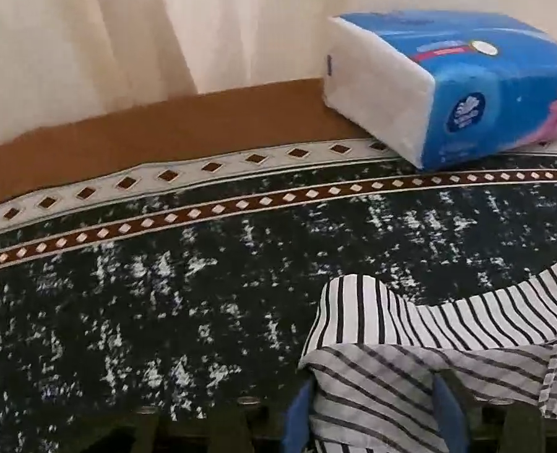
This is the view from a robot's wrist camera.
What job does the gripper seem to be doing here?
Handling or folding a piece of fabric
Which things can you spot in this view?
Striped cloth, blue and white pack, dark patterned covering, pale curtain, gripper fingers
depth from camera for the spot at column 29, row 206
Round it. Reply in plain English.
I'd say 21cm.
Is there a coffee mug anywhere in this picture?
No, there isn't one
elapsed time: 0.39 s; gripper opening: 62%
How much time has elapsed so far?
0.39 s
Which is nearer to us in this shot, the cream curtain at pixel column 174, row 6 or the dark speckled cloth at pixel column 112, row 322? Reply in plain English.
I'd say the dark speckled cloth.
